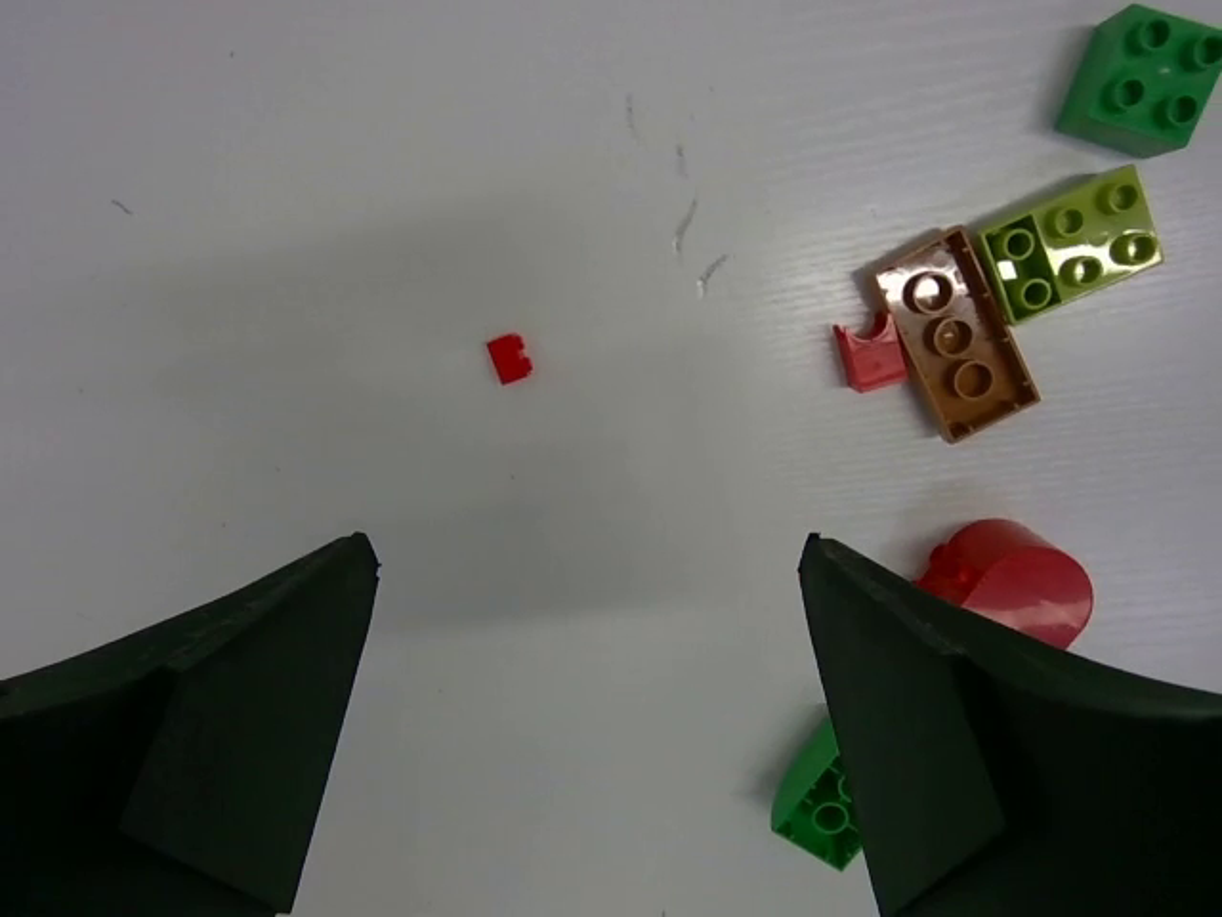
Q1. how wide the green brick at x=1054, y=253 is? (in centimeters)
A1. 3.0 centimeters

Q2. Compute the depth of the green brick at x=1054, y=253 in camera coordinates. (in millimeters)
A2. 227 millimeters

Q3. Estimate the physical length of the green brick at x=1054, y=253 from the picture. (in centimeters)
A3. 4.9 centimeters

